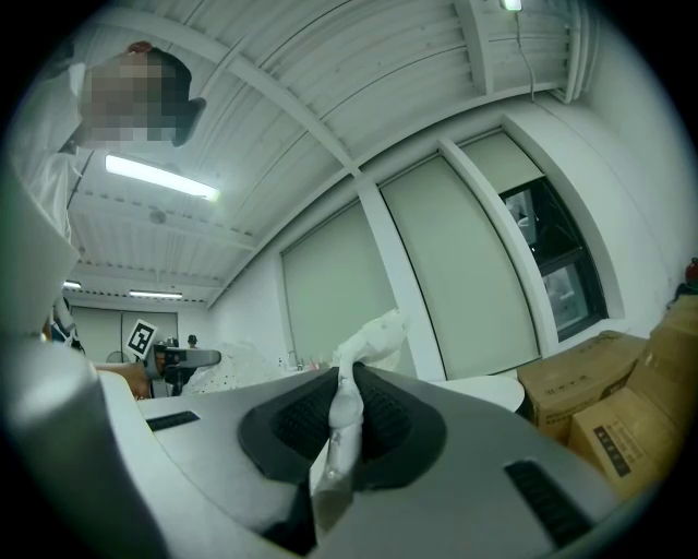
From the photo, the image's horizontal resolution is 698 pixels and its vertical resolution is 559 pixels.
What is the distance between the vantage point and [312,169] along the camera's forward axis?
1610 mm

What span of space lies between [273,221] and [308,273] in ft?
2.99

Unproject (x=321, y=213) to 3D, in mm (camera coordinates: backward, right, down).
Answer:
(-1923, -373, -849)

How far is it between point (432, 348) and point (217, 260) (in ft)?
11.08

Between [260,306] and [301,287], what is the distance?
0.84 metres

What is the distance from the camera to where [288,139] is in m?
1.22

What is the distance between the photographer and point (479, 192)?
3.518ft

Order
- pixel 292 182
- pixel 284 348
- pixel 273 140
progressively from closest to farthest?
1. pixel 273 140
2. pixel 292 182
3. pixel 284 348

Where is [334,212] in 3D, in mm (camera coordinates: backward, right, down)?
(-1962, -215, -877)

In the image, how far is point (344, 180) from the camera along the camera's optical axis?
1755 millimetres

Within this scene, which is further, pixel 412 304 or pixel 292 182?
pixel 292 182

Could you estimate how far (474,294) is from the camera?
1.14 meters

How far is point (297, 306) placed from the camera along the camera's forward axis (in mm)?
2133

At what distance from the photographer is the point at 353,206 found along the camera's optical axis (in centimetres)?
186.5

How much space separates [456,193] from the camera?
1.28 meters

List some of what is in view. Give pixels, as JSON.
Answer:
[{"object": "fabric", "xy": [372, 337]}]

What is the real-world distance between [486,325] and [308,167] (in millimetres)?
2292

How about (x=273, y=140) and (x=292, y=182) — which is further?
(x=292, y=182)
